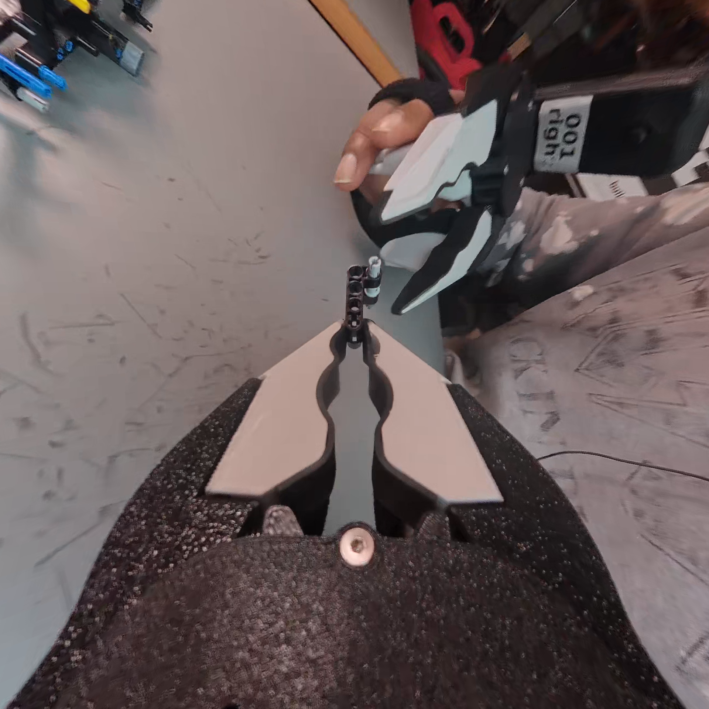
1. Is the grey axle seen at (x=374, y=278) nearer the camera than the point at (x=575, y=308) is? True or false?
True
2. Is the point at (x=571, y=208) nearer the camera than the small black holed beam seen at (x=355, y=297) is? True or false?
False
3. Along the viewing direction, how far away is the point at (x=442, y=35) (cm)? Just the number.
95.0
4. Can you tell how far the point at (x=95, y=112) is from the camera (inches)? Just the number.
6.4
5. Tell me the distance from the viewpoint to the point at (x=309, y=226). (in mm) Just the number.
248
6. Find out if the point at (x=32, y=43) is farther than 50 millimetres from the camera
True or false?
True
